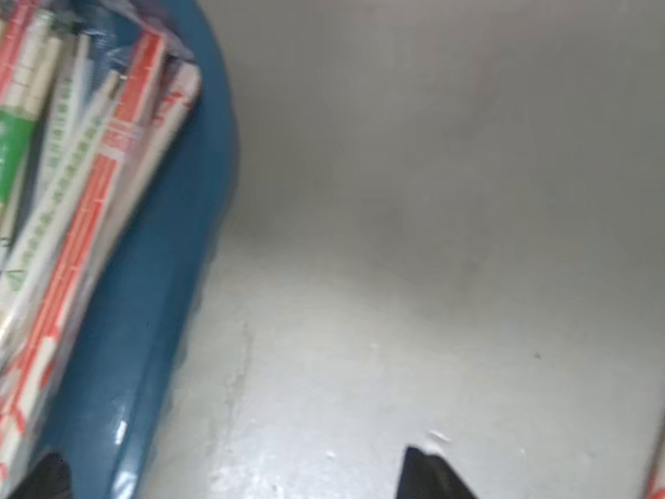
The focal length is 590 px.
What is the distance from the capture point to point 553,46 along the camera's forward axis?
184mm

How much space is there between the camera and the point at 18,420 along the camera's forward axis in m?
0.175

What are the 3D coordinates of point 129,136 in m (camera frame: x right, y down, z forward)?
(-0.065, -0.033, 0.176)

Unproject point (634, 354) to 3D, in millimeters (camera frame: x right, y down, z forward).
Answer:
(84, 26, 189)

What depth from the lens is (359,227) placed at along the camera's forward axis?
0.190 meters

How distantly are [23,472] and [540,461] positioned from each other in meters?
0.156

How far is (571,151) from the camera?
0.186m

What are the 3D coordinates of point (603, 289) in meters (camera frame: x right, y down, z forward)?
(0.076, 0.009, 0.188)

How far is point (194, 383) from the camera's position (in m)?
0.197

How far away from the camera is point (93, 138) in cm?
17.9

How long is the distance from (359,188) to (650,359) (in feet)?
0.305

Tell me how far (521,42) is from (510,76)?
0.010m

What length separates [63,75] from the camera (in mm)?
181

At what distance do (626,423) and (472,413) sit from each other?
1.63 inches

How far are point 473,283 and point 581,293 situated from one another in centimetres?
3.0

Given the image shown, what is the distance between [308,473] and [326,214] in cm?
7.6

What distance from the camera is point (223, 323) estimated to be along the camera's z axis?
0.195 m

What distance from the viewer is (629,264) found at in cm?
18.8
